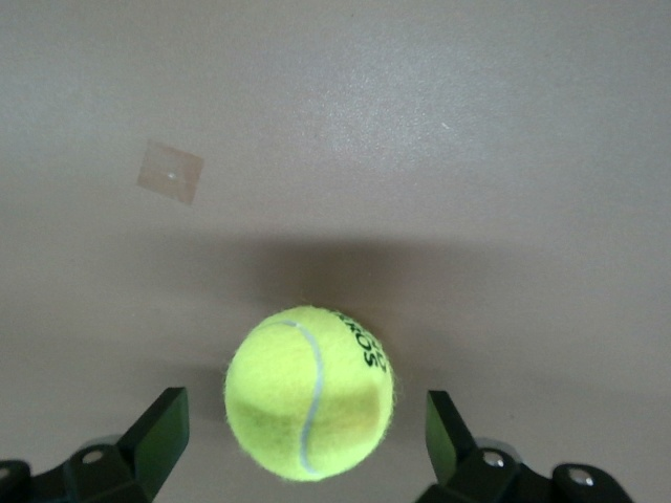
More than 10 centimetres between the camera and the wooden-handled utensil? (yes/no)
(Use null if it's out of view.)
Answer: null
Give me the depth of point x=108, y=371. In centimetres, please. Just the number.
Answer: 20.9
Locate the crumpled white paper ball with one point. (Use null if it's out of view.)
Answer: null
